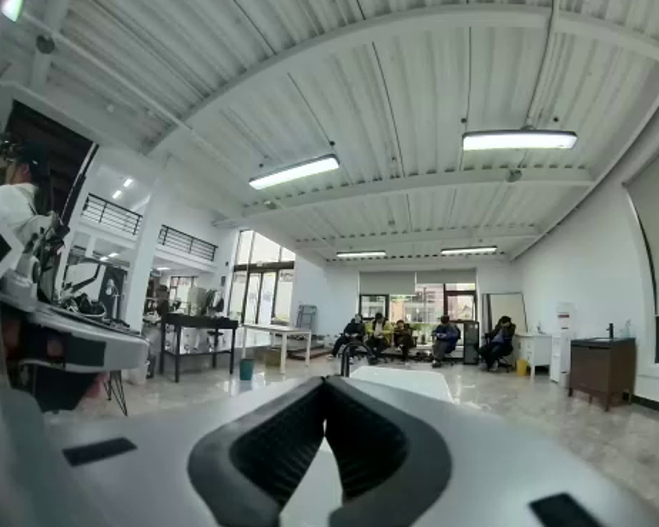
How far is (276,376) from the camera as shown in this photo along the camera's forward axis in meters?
3.374

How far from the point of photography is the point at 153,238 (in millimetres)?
2501

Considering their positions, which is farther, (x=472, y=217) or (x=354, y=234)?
(x=354, y=234)

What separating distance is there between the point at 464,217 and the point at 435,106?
2.656 metres

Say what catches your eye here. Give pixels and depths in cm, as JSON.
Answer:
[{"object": "tub", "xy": [404, 382], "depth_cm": 155.2}]

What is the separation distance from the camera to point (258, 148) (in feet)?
8.477

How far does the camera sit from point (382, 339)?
5.401m

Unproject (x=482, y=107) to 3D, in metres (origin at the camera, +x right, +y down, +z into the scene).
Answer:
(1.549, -1.587, 1.661)

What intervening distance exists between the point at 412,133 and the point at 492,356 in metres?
4.872

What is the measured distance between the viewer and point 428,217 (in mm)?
4042

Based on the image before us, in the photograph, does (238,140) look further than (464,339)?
No

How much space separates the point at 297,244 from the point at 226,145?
345.3 centimetres

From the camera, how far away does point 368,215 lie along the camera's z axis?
4227mm

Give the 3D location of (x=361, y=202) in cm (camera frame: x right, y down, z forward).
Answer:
(57.4, -108.4, 377.9)

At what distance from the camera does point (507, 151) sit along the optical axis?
2.110 meters

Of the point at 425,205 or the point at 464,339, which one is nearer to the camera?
the point at 425,205

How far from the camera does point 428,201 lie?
3497mm

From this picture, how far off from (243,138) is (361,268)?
486.2cm
